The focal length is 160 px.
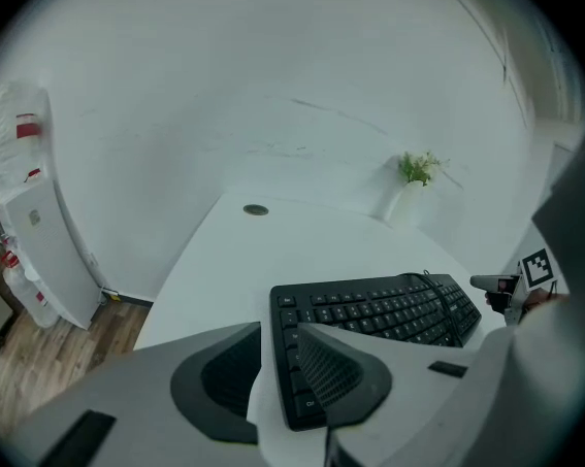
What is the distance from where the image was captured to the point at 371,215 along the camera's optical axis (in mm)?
609

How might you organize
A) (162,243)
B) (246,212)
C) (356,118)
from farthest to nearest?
(162,243), (356,118), (246,212)

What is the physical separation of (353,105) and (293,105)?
0.19m

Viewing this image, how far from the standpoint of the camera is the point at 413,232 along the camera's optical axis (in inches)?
23.96

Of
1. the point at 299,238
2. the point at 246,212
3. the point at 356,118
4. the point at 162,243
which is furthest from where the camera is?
the point at 162,243

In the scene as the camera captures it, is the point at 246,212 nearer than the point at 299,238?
No

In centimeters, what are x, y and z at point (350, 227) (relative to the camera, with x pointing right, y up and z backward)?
(17.4, 2.0, -45.8)

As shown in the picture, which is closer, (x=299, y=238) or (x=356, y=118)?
(x=299, y=238)

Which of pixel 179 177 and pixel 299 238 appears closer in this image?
pixel 299 238

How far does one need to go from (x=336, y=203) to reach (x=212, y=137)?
1.514ft

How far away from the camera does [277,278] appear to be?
22.8cm

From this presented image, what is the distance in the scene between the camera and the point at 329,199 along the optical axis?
546 mm

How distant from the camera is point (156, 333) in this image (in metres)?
0.11

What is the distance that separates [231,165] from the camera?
1.428 ft

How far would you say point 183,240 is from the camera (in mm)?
520

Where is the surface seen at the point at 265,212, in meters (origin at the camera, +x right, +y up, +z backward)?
(-0.070, 0.054, -0.401)

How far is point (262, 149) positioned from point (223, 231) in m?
0.28

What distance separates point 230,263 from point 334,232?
27.3cm

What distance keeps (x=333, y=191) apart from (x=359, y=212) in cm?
14.9

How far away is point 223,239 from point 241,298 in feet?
0.43

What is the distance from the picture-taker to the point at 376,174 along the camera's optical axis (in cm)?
52.5

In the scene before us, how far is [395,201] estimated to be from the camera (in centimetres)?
59.5

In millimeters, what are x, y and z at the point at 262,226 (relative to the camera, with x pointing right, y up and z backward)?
(-66, 16, -342)
